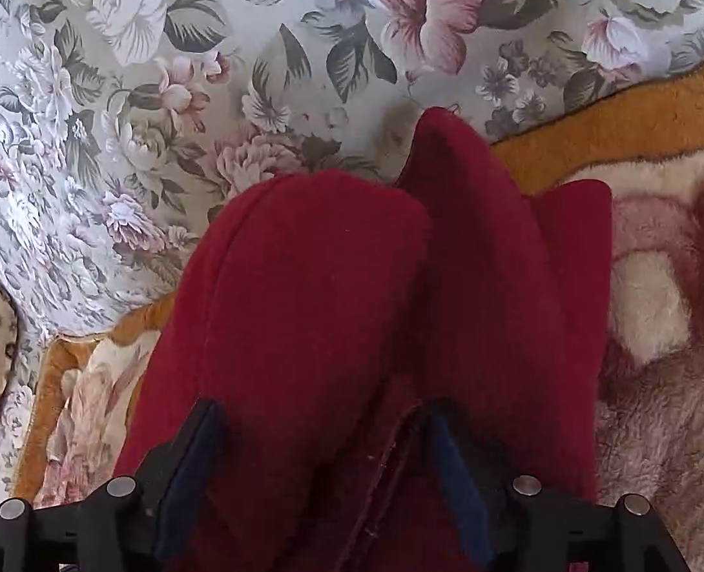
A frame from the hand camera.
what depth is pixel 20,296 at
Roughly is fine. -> Roughly 526 mm
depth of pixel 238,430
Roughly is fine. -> Roughly 107 mm
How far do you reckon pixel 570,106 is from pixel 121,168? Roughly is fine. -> Roughly 325 mm
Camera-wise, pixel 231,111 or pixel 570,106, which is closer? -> Pixel 570,106
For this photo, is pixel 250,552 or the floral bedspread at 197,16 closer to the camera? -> Pixel 250,552
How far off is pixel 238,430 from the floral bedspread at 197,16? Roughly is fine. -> Roughly 236 mm
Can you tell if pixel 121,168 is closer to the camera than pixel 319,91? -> No
